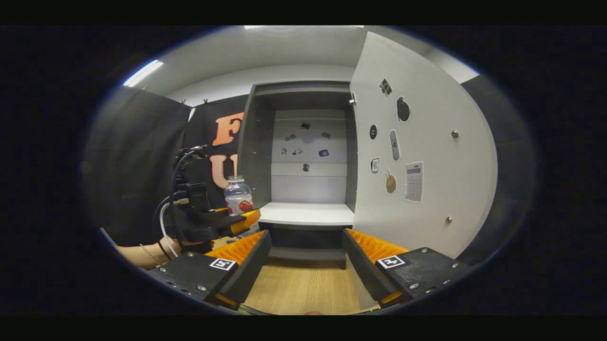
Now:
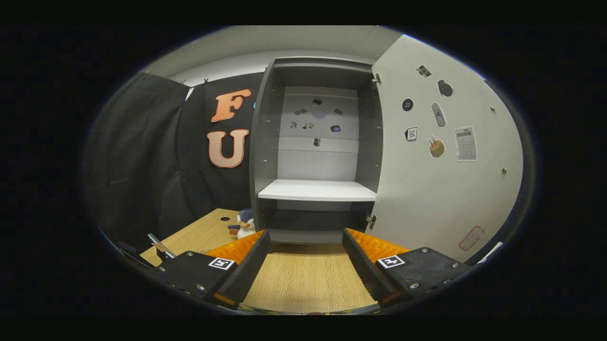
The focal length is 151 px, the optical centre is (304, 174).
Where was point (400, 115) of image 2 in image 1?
[368, 143]
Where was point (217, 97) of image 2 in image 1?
[217, 120]
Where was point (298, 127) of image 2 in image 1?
[289, 153]
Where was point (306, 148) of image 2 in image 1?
[296, 173]
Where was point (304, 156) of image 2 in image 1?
[295, 181]
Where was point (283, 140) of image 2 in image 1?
[275, 166]
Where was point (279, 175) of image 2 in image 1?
[273, 199]
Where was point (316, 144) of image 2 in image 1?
[305, 169]
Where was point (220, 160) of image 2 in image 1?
[223, 182]
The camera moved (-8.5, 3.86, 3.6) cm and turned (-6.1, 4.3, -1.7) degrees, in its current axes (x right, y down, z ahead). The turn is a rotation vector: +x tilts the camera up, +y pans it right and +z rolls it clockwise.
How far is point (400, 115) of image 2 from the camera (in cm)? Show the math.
Same point in image 1: (368, 143)
Lens distortion: too large to triangulate
Estimated depth ≈ 24.1 cm
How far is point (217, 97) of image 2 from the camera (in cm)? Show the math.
Same point in image 1: (217, 120)
Lens distortion: too large to triangulate
Estimated depth ≈ 66.2 cm
